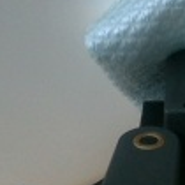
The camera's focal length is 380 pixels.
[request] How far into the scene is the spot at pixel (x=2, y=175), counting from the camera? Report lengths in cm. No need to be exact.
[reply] 18 cm
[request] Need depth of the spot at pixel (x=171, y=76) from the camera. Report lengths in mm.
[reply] 87 mm
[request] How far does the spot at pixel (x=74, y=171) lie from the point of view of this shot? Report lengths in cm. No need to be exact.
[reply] 18 cm
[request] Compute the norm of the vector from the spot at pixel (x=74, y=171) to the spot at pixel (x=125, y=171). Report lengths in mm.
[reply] 119 mm
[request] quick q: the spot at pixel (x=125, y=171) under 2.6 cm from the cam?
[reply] No
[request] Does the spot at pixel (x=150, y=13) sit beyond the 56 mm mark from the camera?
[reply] Yes
